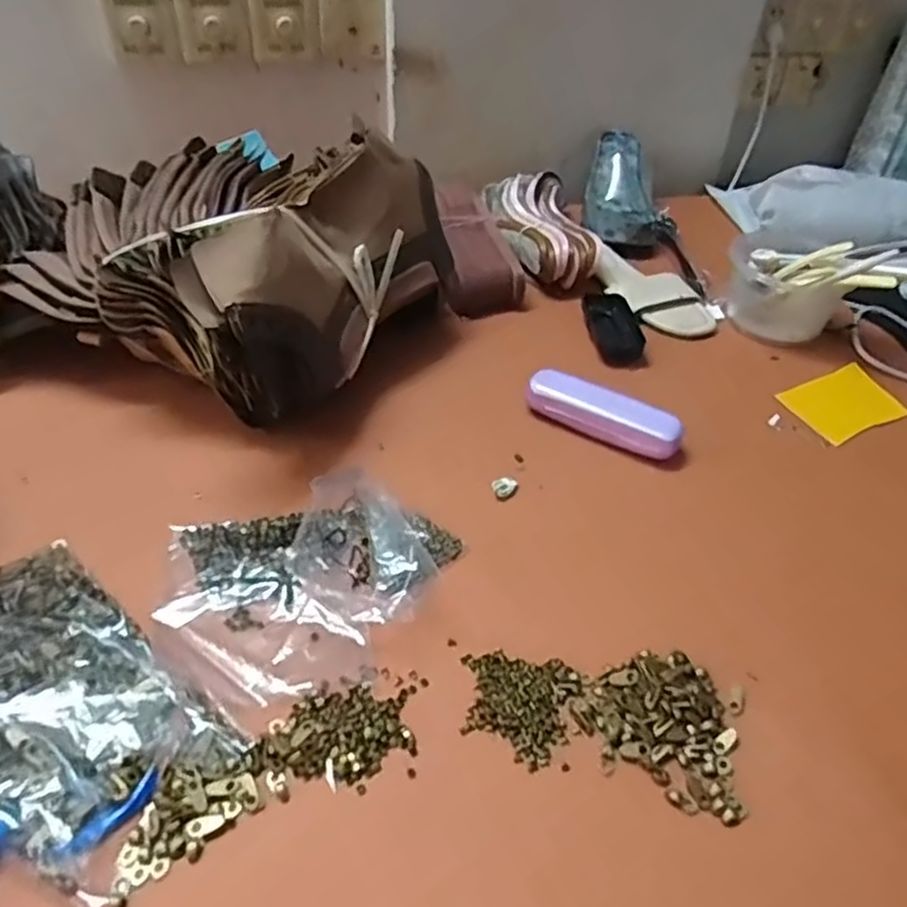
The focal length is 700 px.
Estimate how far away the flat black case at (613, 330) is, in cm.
77.2
